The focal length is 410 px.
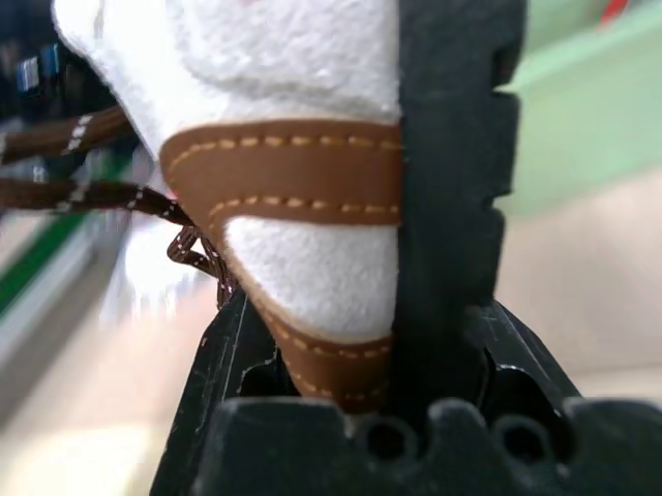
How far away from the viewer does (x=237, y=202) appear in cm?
6.0

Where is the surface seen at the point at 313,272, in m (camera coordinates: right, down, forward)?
(-0.002, 0.004, 0.062)

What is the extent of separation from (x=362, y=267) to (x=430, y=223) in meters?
0.012

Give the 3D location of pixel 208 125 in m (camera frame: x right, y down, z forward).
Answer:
(-0.017, -0.017, 0.057)

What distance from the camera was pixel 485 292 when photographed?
0.065 m

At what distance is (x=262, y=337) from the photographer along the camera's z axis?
69 mm

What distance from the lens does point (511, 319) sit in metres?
0.082

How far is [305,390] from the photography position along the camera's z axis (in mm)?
63

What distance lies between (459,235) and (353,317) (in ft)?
0.068

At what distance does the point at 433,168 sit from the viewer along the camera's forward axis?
58 millimetres

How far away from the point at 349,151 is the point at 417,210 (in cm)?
1.4

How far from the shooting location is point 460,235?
0.062 meters

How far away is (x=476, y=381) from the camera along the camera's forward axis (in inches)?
2.52

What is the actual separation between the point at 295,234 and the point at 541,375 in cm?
4.6

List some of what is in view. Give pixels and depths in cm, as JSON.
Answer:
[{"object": "cream shoe", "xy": [309, 186], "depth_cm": 5.7}]
